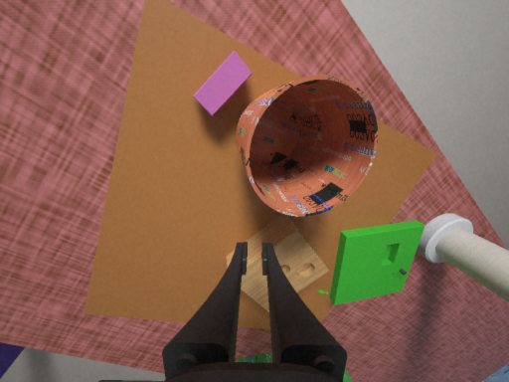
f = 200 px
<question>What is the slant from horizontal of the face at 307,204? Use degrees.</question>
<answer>90</answer>
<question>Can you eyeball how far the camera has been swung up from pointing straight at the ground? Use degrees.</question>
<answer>25</answer>
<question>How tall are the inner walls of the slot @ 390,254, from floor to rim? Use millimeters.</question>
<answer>12</answer>
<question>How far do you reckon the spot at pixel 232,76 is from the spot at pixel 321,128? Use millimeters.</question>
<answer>93</answer>
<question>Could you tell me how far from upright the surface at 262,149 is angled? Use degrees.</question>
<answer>90</answer>
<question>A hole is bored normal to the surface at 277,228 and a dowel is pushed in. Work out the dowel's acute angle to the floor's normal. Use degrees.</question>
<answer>90</answer>
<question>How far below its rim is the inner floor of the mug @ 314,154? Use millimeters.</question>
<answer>107</answer>
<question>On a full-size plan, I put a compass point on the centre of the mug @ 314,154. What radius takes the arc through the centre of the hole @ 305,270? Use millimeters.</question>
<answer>174</answer>
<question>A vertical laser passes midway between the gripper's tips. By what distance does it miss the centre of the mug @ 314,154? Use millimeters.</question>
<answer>73</answer>
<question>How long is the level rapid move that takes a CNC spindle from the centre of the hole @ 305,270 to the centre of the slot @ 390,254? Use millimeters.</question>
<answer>162</answer>
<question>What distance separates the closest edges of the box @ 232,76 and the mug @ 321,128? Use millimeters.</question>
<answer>16</answer>
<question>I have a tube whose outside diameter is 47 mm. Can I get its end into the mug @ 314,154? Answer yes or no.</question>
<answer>Yes.</answer>
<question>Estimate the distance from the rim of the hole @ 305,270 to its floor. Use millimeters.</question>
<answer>9</answer>
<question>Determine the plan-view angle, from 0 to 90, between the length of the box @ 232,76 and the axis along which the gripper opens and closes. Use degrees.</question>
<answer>44</answer>
